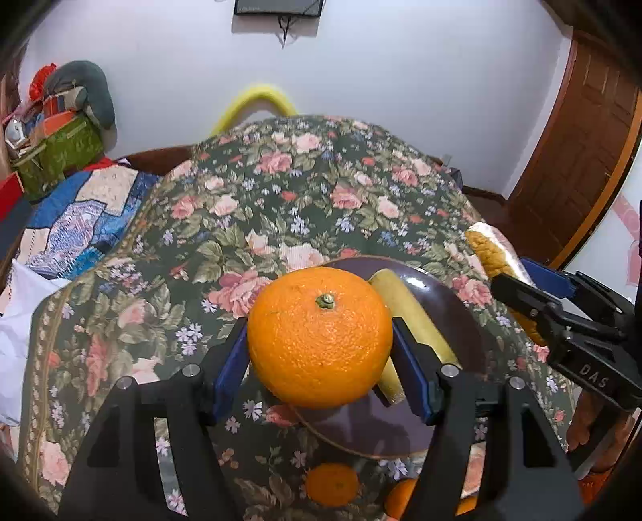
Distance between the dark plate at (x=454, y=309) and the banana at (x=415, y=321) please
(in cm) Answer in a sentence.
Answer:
Between the dark plate at (x=454, y=309) and the banana at (x=415, y=321), the distance is 7 cm.
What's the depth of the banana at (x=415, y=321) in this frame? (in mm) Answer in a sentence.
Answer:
The range from the camera to the banana at (x=415, y=321) is 184 mm.
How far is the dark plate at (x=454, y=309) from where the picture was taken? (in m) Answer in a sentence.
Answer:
The dark plate at (x=454, y=309) has a depth from the camera of 0.22 m.
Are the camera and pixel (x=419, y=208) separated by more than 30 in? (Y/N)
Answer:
N
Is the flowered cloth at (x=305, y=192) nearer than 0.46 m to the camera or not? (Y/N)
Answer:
Y
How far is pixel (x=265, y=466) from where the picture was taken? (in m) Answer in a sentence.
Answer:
In this image, the depth of pixel (x=265, y=466) is roughly 0.11 m.
